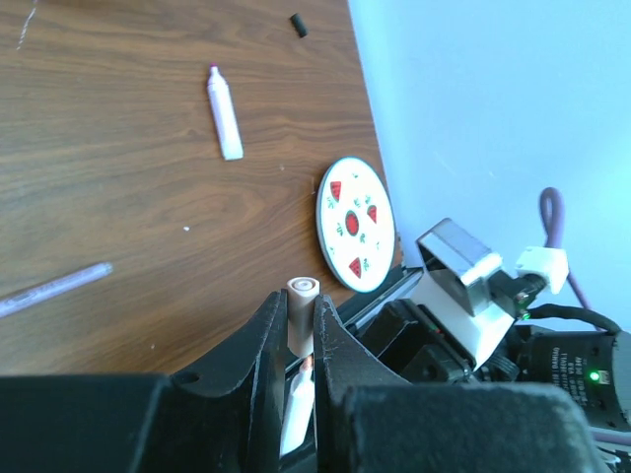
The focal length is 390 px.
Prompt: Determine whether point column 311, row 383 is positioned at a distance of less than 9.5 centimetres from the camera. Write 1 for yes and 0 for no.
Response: 0

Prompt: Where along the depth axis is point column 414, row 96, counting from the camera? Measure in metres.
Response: 0.713 metres

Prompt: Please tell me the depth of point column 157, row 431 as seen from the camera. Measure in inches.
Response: 1.5 inches

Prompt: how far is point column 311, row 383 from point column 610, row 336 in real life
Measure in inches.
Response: 7.0 inches

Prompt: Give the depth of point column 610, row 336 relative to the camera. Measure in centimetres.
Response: 22.1 centimetres

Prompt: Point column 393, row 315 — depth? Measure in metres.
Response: 0.225 metres

